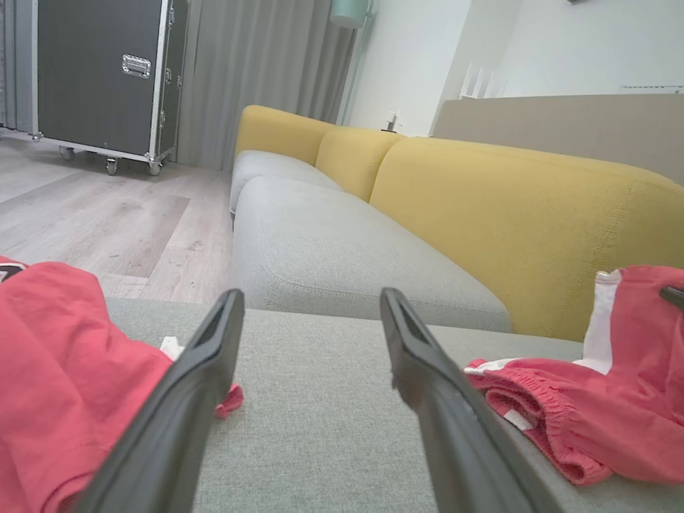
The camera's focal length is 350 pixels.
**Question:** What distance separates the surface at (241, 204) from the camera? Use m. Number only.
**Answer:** 1.27

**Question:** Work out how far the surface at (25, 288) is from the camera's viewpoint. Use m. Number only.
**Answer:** 0.18

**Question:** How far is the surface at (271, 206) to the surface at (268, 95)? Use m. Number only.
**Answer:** 2.69

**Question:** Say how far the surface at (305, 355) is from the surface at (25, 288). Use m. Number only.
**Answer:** 0.22

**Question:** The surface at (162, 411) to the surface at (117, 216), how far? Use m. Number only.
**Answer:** 1.80

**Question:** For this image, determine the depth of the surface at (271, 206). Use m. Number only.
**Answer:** 0.99

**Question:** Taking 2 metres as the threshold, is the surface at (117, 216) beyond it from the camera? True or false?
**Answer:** False.

